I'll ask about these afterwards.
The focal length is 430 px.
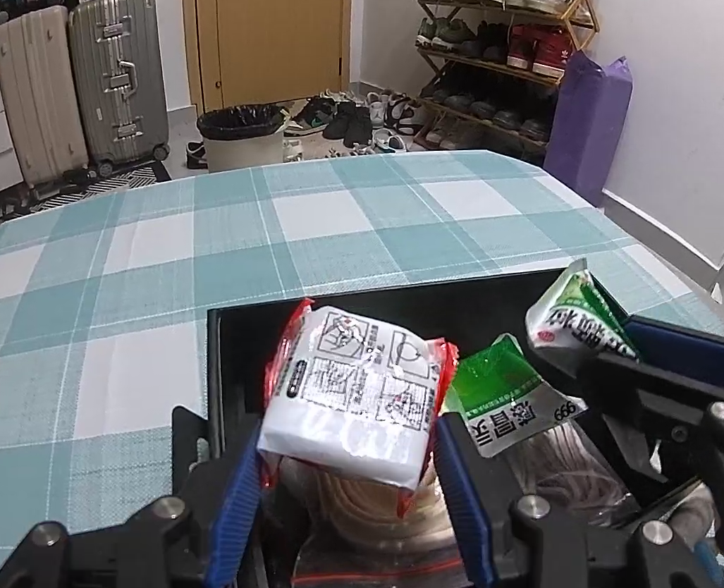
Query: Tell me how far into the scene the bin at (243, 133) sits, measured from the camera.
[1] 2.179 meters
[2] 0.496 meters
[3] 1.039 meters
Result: [3] 1.039 meters
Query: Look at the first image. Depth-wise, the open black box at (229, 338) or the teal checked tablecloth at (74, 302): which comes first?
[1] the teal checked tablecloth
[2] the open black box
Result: [2] the open black box
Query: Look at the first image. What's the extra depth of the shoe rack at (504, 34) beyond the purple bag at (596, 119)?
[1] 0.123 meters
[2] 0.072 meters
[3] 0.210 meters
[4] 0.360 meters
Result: [3] 0.210 meters
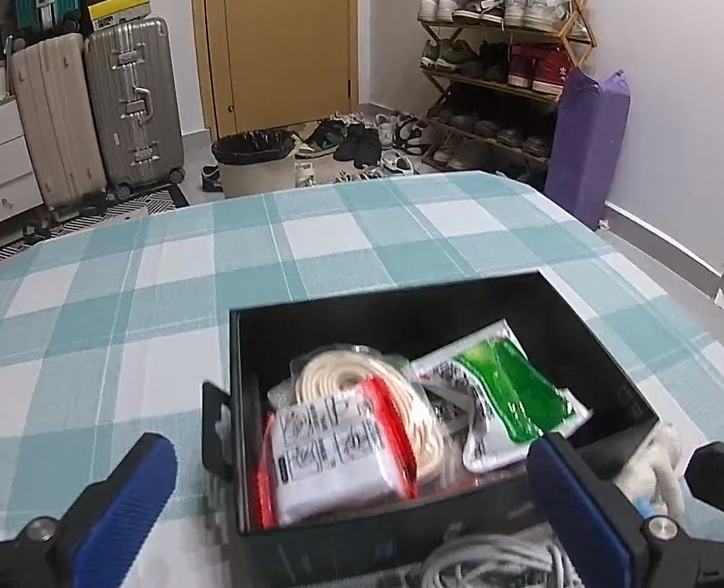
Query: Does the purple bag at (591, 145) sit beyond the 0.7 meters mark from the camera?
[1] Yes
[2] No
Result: [1] Yes
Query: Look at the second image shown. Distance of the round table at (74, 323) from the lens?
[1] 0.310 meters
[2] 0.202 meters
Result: [1] 0.310 meters
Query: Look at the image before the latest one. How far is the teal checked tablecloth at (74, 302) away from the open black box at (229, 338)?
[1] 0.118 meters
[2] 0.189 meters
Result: [2] 0.189 meters
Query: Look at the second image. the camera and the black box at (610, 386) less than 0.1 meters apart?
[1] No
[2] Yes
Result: [1] No
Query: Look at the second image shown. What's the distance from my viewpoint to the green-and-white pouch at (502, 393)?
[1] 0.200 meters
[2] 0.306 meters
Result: [1] 0.200 meters
